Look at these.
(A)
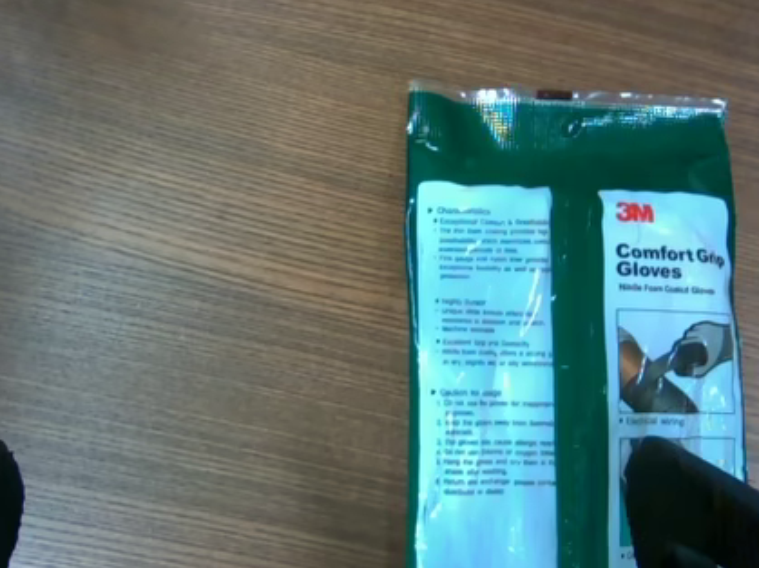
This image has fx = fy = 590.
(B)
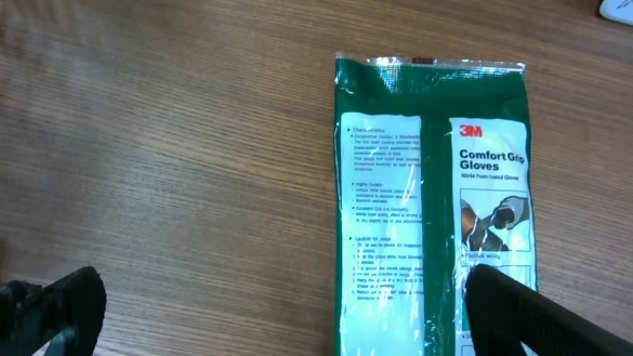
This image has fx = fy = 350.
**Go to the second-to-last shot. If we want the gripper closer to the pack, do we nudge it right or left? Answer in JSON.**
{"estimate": "right"}

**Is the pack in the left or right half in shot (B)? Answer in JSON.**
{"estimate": "right"}

